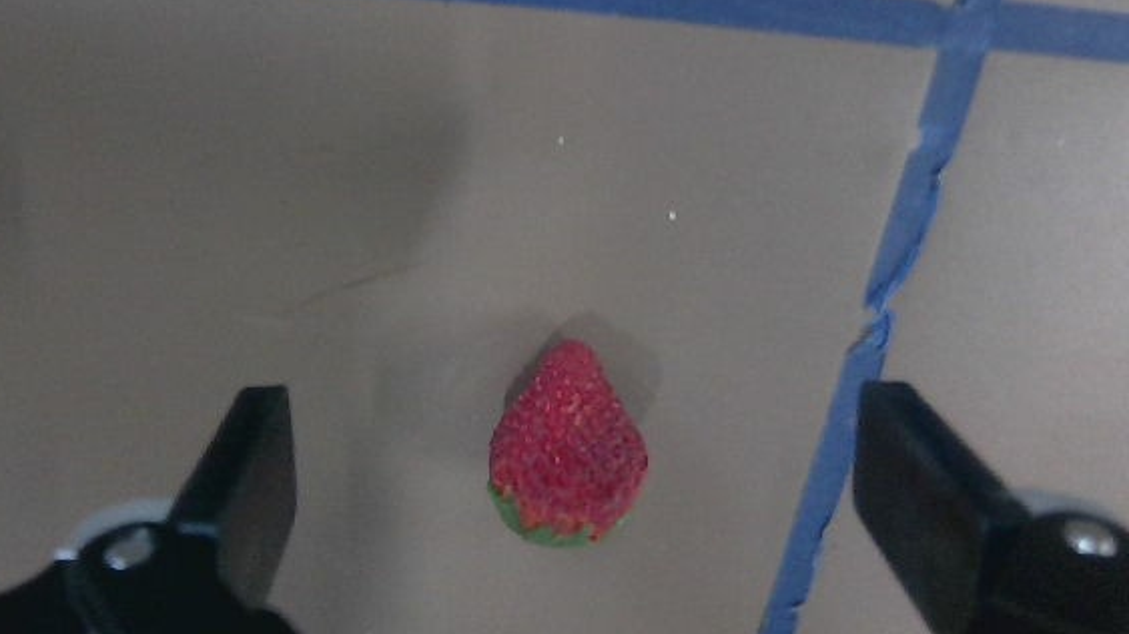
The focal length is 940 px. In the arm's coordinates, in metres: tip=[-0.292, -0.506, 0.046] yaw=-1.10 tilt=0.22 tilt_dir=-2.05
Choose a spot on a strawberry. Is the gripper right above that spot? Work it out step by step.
Strawberry: pixel (570, 454)
Going straight down, the gripper lands at: (540, 306)
Offset right in the image ≈ 0.003 m
Offset up in the image ≈ -0.019 m
Image right, in the arm's axes = (cos(yaw), sin(yaw)) = (cos(-1.10), sin(-1.10)) = (0.454, -0.891)
Image up, in the arm's axes = (-sin(yaw), cos(yaw)) = (0.891, 0.454)
Move = offset right · image right + offset up · image up = 0.003 · (0.454, -0.891) + (-0.019) · (0.891, 0.454) = (-0.016, -0.011) m
New position = tip + move = (-0.292, -0.506) + (-0.016, -0.011) = (-0.308, -0.517) m
Distance to move = √((-0.016)² + (-0.011)²) = 0.019 m
Lined up (within 0.02 m)? 0.019 < 0.02, so yes
